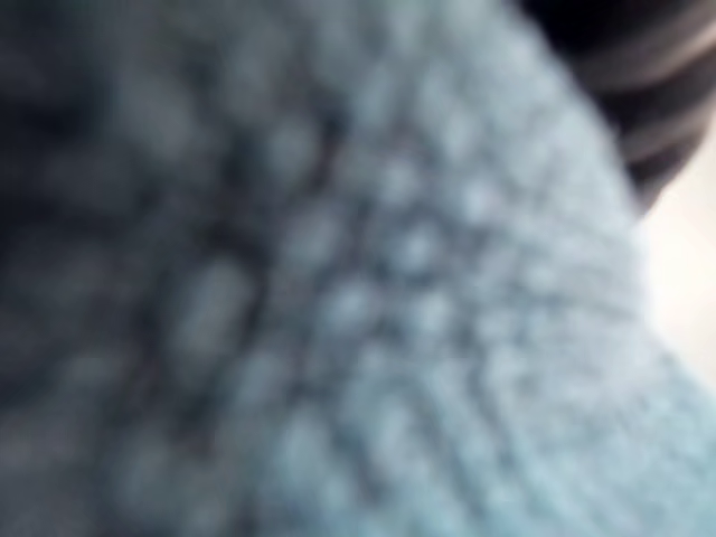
### Is the spot at [443, 239] nearer to the point the photo was taken from than the spot at [187, 93]? (Y/N)
N

### Depth of the spot at [358, 406] from the viewer? Use m. Leave out the unit.
0.038

### What's the camera's distance to the spot at [486, 104]? Use m. Leave out the unit.
0.045

### What is the distance between the camera and the spot at [194, 391]? Use m. Leave out the unit.
0.025

### Where along the depth axis is the spot at [168, 355], counting from the camera? Use m. Leave out the unit.
0.026

### Say the depth of the spot at [316, 229]. Use m. Leave out the unit.
0.037

